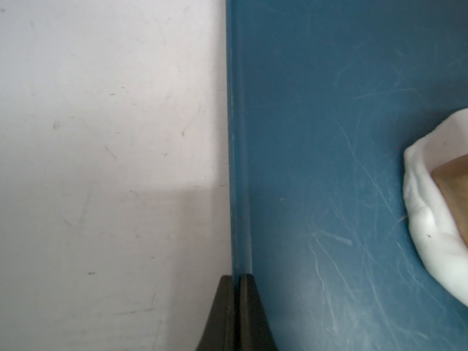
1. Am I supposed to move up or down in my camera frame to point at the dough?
up
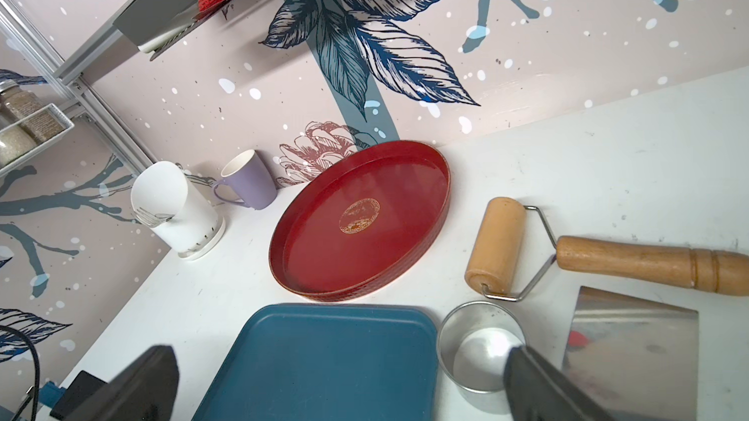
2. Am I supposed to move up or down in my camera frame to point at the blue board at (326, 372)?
down
